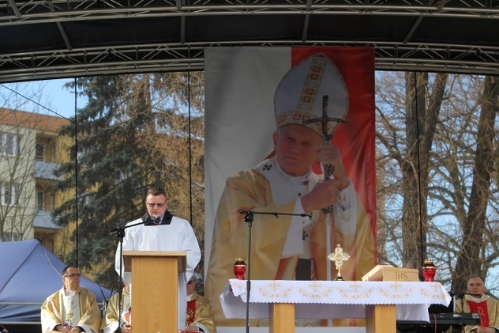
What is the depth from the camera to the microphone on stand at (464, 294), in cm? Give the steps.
Edge pixels: (450, 295), (482, 295)
Real span across the view ~ 34.5 cm
Apparent span = 482 - 450 = 32 px
Focal length ~ 890 px
Depth = focal length * real span / apparent span = 890 * 34.5 / 32 = 959.5 cm
